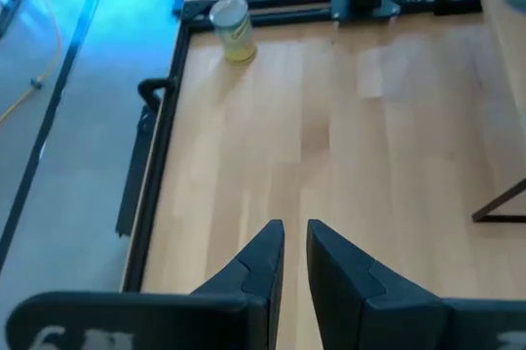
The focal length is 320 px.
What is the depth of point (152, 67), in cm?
182.3
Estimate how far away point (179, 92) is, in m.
0.625
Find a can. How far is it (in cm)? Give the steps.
Location: (230, 19)
Opposite edges: (217, 34), (251, 27)
Apparent span = √((251 - 217)² + (34 - 27)²) = 35 px
Actual span ≈ 6.4 cm
Depth = focal length × actual span / apparent span = 320 × 6.4 / 35 = 58.5 cm
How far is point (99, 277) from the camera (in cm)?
135.6
